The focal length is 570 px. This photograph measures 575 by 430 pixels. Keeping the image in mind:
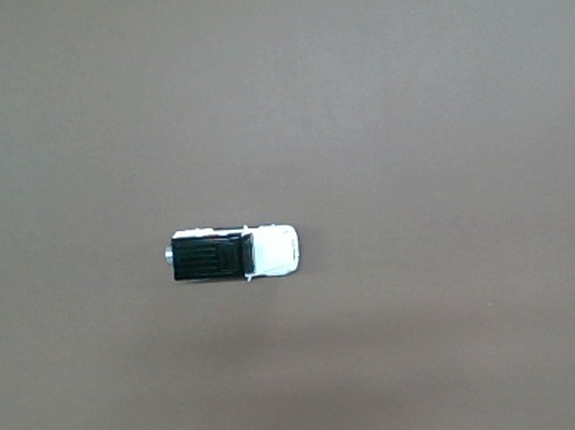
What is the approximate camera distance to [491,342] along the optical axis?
59.1 centimetres

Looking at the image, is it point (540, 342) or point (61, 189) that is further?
point (61, 189)

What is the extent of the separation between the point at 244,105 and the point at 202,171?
0.266 ft

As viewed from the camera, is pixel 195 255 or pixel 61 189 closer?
pixel 195 255

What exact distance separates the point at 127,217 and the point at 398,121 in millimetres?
302

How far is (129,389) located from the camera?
2.078ft

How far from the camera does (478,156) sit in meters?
0.583

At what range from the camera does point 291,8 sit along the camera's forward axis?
1.946 feet

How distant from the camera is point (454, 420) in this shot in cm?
60.0

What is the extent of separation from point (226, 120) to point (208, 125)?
19 mm

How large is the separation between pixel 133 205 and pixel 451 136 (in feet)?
1.119

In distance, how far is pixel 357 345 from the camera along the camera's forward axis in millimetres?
606

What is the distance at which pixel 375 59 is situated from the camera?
1.929ft

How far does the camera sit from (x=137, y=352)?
2.068 feet

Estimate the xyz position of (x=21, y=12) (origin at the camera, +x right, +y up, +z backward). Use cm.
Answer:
(-27.0, 20.5, -62.0)

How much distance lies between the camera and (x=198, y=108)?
23.96 inches

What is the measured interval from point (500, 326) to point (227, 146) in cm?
34.6

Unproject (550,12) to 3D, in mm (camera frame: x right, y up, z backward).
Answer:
(263, 203, -568)

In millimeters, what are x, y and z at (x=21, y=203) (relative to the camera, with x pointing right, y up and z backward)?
(-283, 11, -633)

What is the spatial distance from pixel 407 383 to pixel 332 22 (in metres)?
0.386

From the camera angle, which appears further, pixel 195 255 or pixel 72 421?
pixel 72 421
